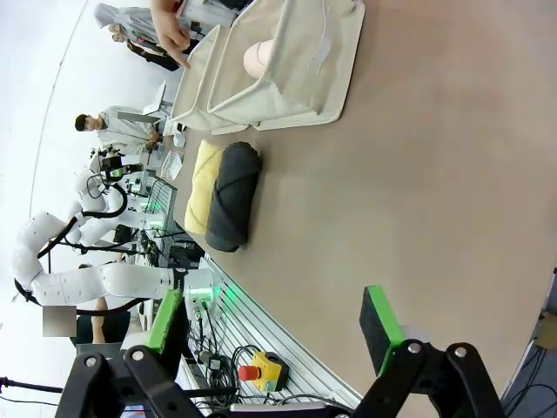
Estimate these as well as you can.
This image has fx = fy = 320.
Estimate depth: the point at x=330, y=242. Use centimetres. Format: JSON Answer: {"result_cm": 41.5}
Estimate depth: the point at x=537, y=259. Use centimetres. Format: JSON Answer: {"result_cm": 19.4}
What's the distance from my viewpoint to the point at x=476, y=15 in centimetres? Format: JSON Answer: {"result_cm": 25.0}
